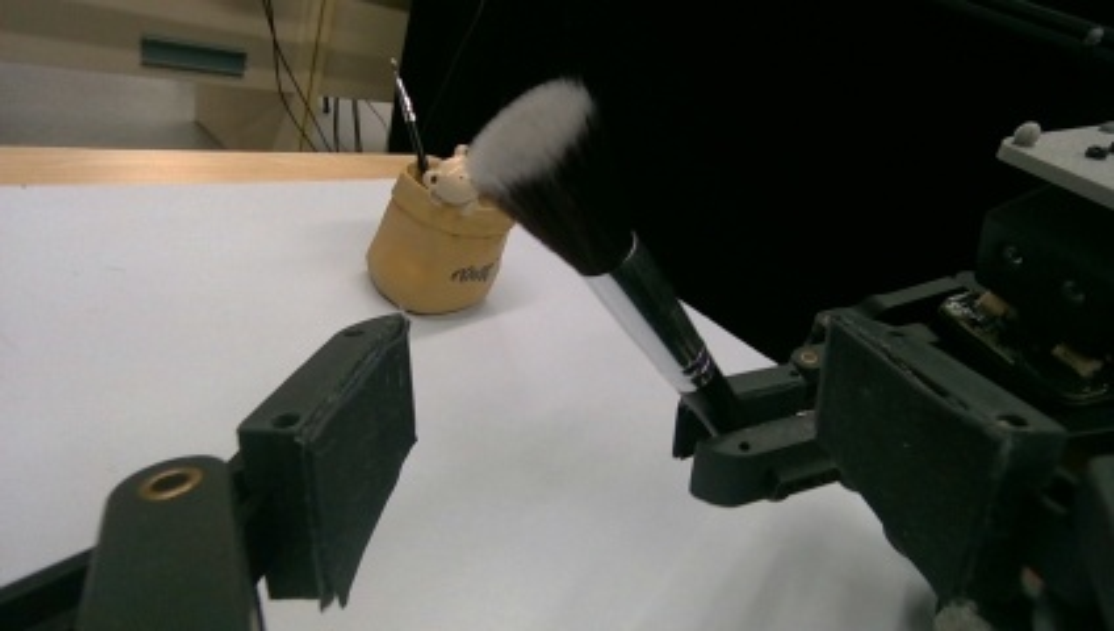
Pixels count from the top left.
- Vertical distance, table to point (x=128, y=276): 0.0 cm
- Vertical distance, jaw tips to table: 14.5 cm
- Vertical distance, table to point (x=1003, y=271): 17.9 cm
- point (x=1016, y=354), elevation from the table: 16.2 cm
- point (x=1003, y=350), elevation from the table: 16.1 cm
